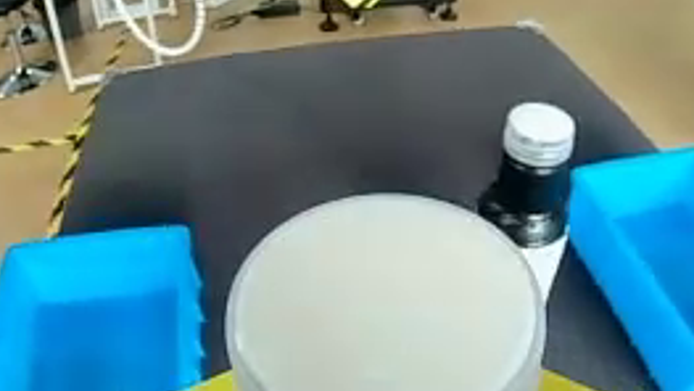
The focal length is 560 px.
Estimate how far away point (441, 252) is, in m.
0.08
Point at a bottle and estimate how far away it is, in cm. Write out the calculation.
Pixel: (529, 194)
Edge pixels: (481, 197), (566, 203)
Apparent span = √((566 - 481)² + (203 - 197)²) = 85 px
Physical span ≈ 5.4 cm
Distance = focal length × physical span / apparent span = 560 × 5.4 / 85 = 35.6 cm
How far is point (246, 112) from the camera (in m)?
0.66
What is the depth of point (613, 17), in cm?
289.6
